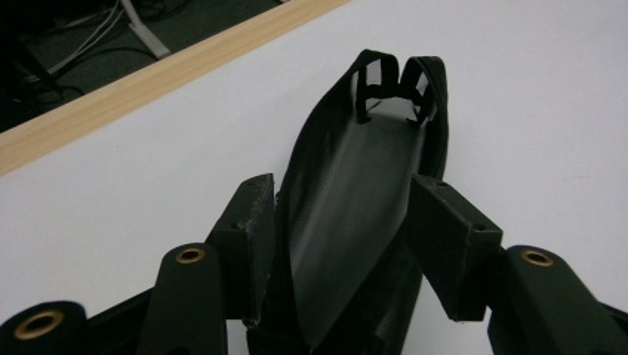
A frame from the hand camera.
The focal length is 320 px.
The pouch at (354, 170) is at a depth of 0.249 m.
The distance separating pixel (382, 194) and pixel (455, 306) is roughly 0.164 m.
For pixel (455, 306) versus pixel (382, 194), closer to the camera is pixel (455, 306).
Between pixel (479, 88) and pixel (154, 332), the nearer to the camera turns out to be pixel (154, 332).
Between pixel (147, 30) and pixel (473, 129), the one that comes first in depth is pixel (473, 129).
